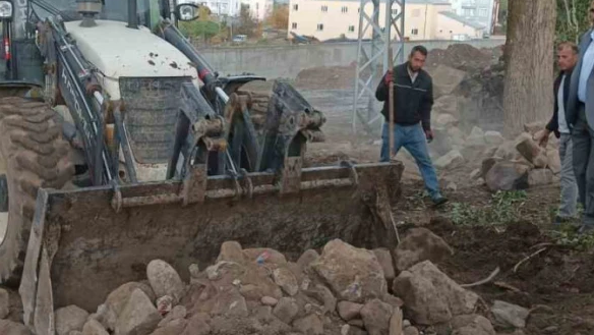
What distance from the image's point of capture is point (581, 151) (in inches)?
303

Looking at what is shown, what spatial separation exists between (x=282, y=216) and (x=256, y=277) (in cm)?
98

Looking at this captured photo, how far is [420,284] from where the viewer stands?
556 cm

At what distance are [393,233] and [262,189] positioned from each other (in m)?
1.11

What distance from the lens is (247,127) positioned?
6251 millimetres

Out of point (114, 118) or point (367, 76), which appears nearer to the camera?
point (114, 118)

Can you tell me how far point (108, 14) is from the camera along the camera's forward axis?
7372mm

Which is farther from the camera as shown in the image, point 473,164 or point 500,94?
point 500,94

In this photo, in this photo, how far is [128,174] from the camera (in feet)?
20.3

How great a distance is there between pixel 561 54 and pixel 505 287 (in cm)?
237

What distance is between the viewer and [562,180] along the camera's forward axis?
827 cm

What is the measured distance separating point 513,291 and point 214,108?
93.2 inches

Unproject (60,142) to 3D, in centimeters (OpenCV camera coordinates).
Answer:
(-151, -16, 605)

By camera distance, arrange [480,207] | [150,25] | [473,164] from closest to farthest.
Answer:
1. [150,25]
2. [480,207]
3. [473,164]

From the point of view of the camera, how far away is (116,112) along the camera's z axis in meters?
5.95

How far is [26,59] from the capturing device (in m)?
7.21

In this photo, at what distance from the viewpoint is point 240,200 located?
19.6 ft

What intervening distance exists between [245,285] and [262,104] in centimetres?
232

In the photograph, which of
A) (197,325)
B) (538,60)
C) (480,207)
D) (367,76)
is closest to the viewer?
(197,325)

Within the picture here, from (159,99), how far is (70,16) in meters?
1.20

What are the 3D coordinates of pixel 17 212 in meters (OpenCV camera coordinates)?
(-1.73, 0.28, 5.85)

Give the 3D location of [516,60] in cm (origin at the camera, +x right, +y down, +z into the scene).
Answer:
(309, -151, 1382)

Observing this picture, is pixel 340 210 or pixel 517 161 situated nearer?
pixel 340 210
